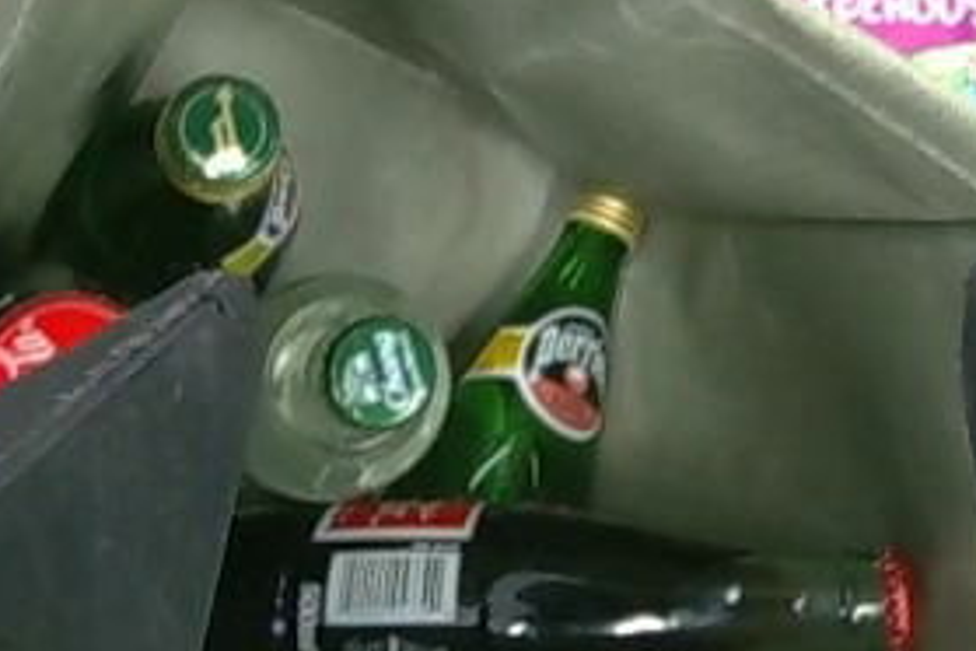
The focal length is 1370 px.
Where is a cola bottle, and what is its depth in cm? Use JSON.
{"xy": [512, 628], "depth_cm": 35.3}
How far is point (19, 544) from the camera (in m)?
0.091
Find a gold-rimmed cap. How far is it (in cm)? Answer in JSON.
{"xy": [201, 176], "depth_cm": 30.6}
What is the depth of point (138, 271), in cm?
35.1
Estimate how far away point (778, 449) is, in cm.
42.6
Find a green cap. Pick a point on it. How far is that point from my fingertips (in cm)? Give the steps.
Where the fingertips would meet: at (603, 301), depth ≈ 14.9 cm
Green cap: at (351, 376), depth ≈ 32.4 cm
Forward = object depth - fingertip depth = 32.4 - 14.9 = 17.5 cm
Right of the fingertips ≈ -5.9 cm
Down from the fingertips ≈ 4.0 cm
Total distance = sqrt(forward^2 + right^2 + down^2) = sqrt(17.5^2 + (-5.9)^2 + 4.0^2) = 18.9 cm
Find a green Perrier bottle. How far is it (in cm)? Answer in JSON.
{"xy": [536, 376], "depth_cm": 45.2}
